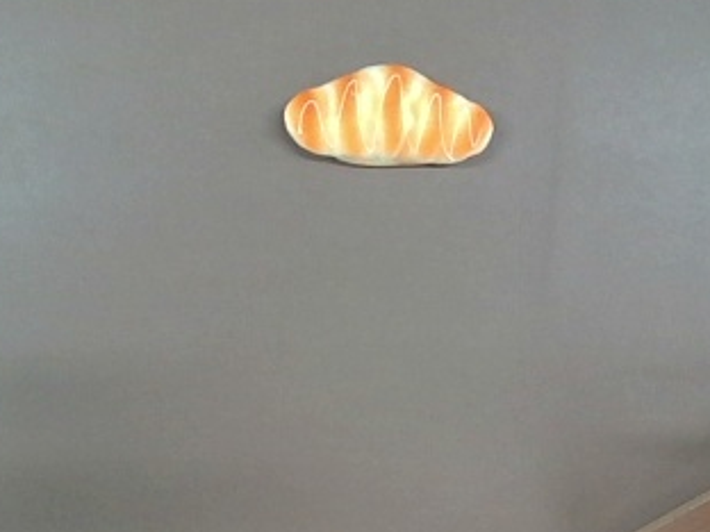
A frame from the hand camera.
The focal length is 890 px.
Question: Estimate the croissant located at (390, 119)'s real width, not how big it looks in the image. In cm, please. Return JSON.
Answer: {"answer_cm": 6.5}

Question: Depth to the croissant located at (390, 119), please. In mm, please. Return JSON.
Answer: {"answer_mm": 563}

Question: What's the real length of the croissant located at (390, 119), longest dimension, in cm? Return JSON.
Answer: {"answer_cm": 13.4}

